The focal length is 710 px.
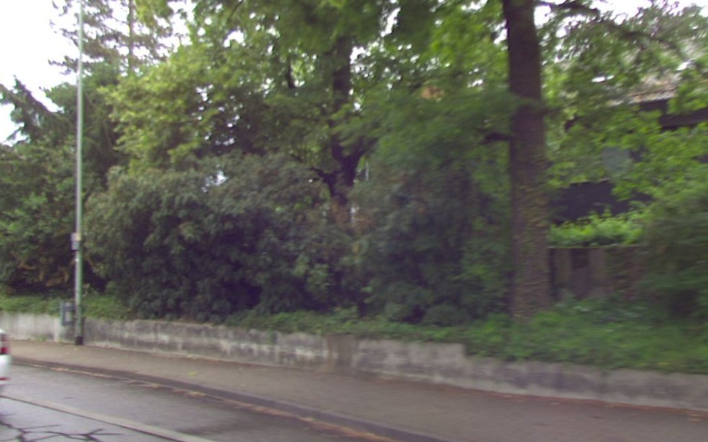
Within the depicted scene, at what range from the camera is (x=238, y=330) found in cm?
1354

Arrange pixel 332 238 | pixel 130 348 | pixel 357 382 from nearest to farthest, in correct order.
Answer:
pixel 357 382 < pixel 332 238 < pixel 130 348

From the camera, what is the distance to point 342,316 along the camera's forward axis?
12621mm

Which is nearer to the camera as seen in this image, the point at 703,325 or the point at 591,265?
the point at 703,325

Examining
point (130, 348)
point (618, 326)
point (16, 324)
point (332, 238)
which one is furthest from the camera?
point (130, 348)

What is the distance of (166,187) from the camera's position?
1361 centimetres

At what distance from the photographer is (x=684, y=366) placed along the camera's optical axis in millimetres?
8125

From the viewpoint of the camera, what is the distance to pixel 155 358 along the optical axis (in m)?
14.6

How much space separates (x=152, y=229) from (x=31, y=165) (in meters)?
5.83

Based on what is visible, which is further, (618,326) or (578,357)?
(618,326)

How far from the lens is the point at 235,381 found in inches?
442

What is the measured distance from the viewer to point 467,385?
32.2 ft

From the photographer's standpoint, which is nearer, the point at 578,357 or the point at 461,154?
the point at 578,357

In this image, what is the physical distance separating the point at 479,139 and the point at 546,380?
4.46 metres

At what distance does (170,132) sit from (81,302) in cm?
480

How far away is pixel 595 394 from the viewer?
8610mm

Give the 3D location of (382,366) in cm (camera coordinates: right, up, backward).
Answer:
(43, -216, -1077)

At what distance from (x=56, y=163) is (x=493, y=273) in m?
12.9

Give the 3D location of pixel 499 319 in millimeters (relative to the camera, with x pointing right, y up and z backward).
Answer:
(2167, -1435, -10635)

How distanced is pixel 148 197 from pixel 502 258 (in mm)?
7263

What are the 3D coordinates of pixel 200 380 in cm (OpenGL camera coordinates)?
(-251, -254, -1152)

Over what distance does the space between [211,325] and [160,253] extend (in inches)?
81.5

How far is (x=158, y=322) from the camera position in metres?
15.5
